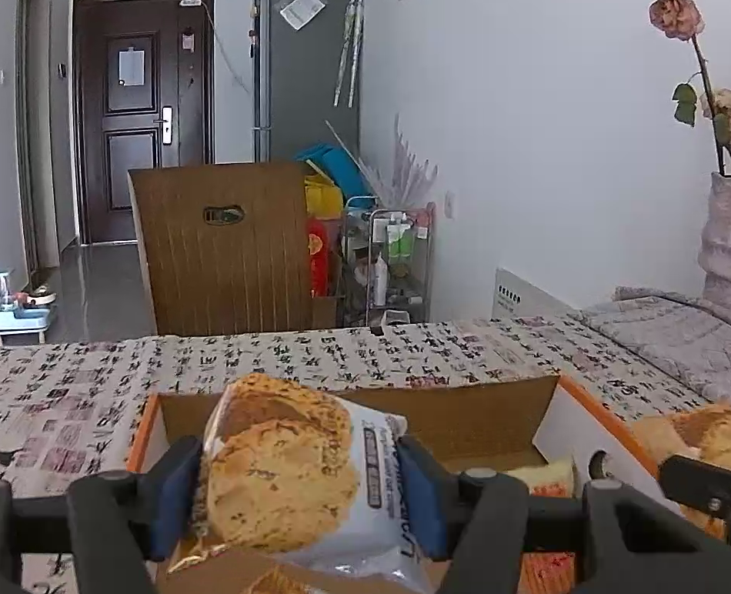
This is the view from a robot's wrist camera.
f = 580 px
Taking depth into account, what's the distance between the point at (199,138) and the point at (160,518)? No need to be exact. Answer: 4.8 m
Could you estimate how far the point at (391,174) is from the camera? No need to be exact. Answer: 2.7 m
which one closer to camera, the point at (640,394) or the point at (199,138)? Answer: the point at (640,394)
Give me the direct distance from the point at (391,174) to the point at (380,396). No need to be exact. Answer: 2.3 m
